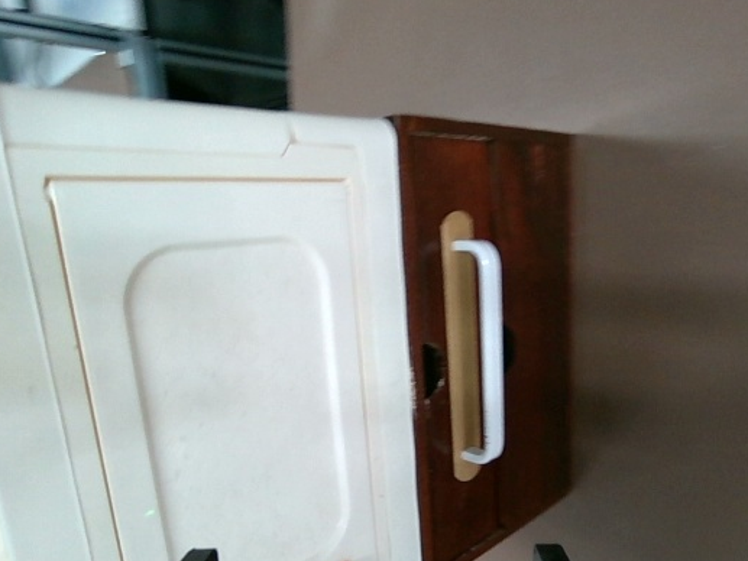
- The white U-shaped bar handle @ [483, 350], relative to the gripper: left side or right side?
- Right
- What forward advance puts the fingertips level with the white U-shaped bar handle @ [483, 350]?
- 24.7 cm
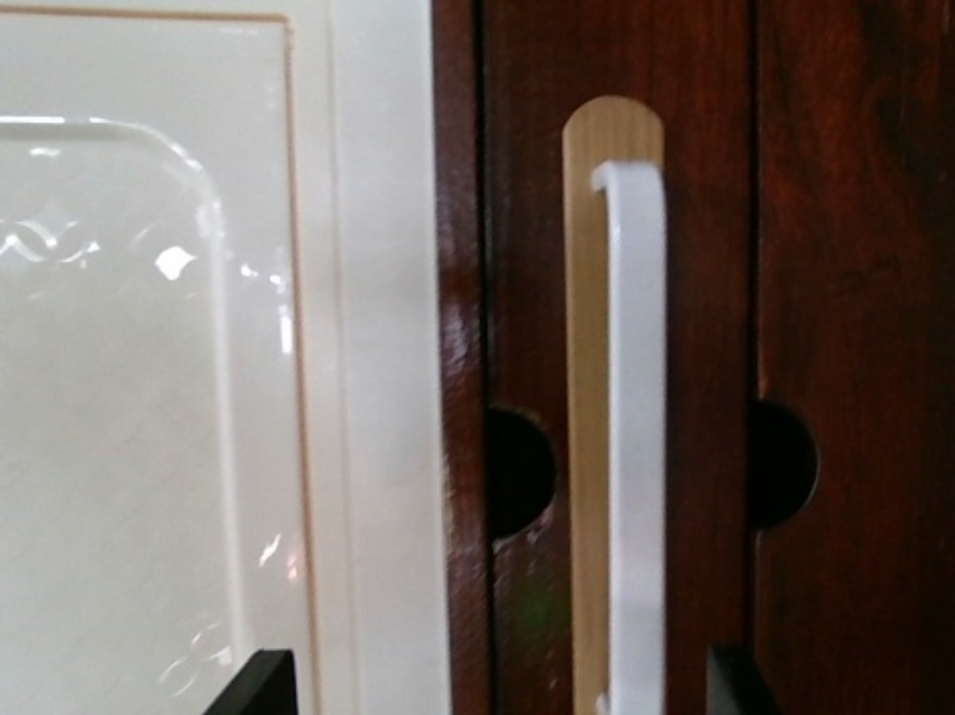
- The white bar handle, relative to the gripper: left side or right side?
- Right
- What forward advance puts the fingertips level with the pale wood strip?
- 7.9 cm
